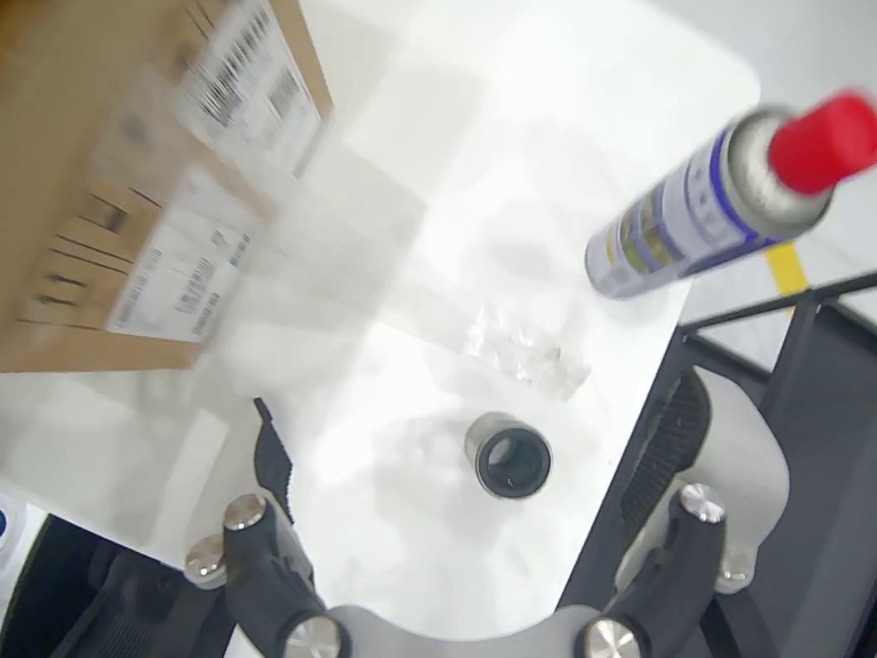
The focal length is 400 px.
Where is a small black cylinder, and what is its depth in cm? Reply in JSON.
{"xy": [509, 456], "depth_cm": 27.4}
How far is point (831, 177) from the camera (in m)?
0.14
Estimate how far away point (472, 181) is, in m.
0.31
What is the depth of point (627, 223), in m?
0.25
